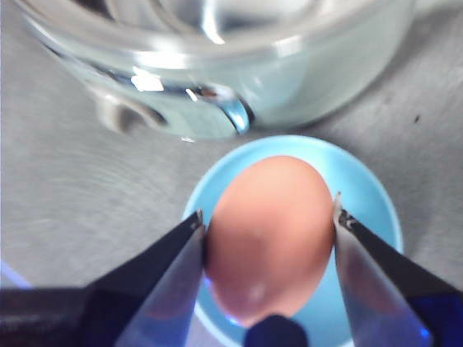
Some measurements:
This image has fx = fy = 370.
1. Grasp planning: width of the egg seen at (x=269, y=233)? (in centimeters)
4.0 centimeters.
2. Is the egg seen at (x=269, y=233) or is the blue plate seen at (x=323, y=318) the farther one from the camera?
The blue plate.
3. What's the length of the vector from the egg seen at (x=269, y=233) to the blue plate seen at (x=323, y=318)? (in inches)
5.1 inches.
